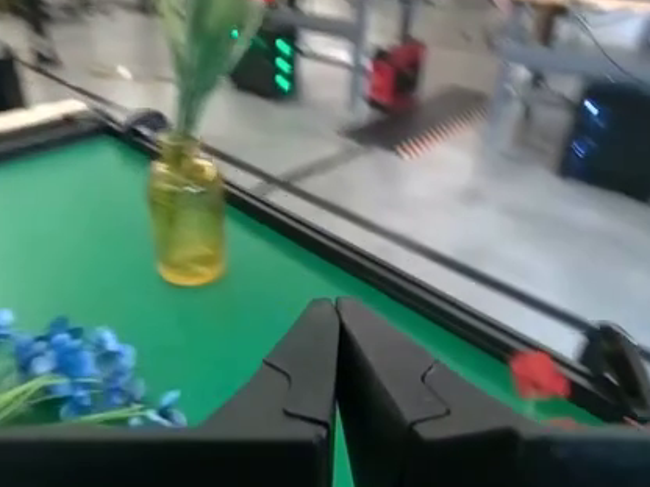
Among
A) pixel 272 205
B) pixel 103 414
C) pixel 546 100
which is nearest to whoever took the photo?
pixel 103 414

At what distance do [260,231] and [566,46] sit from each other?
267.8 centimetres

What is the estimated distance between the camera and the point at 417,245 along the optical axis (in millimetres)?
2020

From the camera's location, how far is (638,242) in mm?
2106

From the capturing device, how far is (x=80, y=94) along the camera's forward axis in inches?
126.73

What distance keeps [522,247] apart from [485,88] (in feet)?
6.529

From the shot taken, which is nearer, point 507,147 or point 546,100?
point 507,147

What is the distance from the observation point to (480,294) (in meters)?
1.794

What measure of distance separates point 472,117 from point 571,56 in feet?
2.229

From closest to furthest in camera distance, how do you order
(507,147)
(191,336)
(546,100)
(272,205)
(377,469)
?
(377,469), (191,336), (272,205), (507,147), (546,100)

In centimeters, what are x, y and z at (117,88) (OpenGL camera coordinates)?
(-143.7, 107.8, -336.5)

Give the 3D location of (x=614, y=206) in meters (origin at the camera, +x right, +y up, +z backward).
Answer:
(1.286, 0.165, -2.340)

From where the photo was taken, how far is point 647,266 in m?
1.977

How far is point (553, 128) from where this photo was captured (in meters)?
3.112

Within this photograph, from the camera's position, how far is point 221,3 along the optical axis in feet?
1.083

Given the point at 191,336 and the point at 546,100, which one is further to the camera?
the point at 546,100

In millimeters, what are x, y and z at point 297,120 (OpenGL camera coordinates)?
(-171, 741, -3028)

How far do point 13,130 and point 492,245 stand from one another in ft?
5.798

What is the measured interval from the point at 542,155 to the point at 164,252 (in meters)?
2.724

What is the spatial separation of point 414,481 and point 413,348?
0.064ft

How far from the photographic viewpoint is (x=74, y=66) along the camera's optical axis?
373.7 cm

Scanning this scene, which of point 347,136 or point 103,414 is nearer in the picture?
point 103,414

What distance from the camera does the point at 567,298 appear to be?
1796 mm
